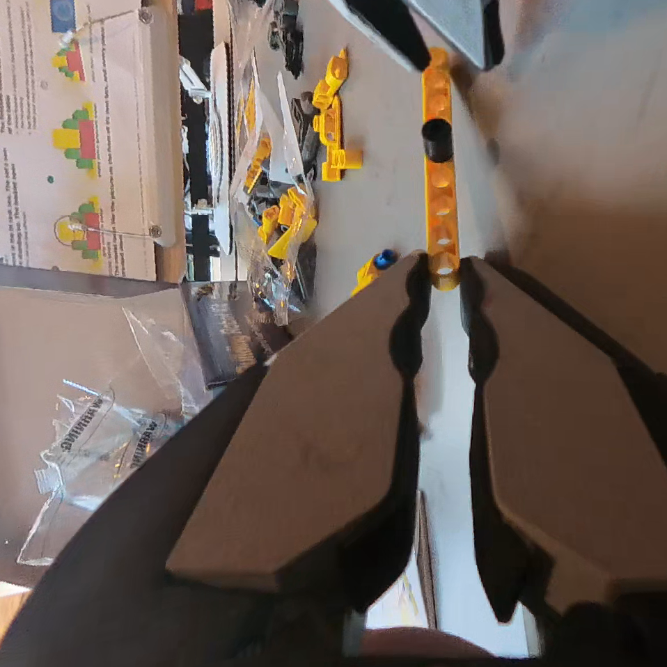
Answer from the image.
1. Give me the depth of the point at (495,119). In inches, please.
5.3 inches.
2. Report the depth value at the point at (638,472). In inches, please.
2.7 inches.
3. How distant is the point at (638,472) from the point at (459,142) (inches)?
4.4 inches.
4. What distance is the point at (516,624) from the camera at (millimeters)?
141 millimeters.
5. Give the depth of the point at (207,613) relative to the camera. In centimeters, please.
6.6 centimeters.
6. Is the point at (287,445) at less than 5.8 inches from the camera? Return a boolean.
True
